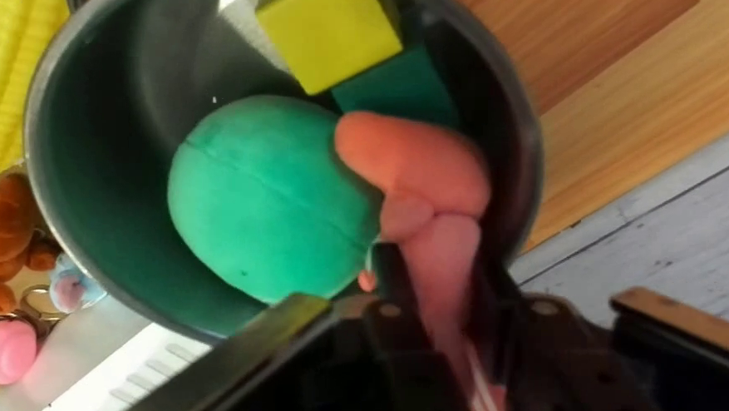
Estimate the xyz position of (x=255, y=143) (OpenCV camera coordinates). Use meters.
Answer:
(-0.031, -0.017, 0.171)

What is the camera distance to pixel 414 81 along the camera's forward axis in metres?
0.18

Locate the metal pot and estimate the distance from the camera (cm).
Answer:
(89,197), 17.6 cm

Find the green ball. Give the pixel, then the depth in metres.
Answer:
(268, 197), 0.168 metres

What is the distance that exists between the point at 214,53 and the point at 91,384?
0.717ft

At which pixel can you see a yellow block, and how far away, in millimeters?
[328,32], 171 millimeters

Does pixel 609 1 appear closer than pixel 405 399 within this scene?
No

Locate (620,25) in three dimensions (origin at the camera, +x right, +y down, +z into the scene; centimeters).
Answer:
(8.1, -5.7, 19.9)

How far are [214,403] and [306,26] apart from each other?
0.11 metres

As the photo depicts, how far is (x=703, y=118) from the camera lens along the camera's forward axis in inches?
8.59

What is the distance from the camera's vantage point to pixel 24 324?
0.42 metres

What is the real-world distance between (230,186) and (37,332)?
1.120ft

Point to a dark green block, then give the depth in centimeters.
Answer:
(399, 85), 18.0 centimeters

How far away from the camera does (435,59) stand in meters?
0.18

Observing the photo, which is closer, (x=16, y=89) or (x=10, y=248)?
(x=16, y=89)

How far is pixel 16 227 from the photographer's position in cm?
33.8

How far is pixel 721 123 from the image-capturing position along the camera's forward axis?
21.9 cm

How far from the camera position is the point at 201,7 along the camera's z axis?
18.4cm

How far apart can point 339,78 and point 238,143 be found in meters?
0.04

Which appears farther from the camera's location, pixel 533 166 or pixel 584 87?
pixel 584 87

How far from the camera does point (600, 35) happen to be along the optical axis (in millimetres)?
201

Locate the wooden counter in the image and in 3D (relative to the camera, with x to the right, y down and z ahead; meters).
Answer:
[599,24], at (0.075, -0.057, 0.199)
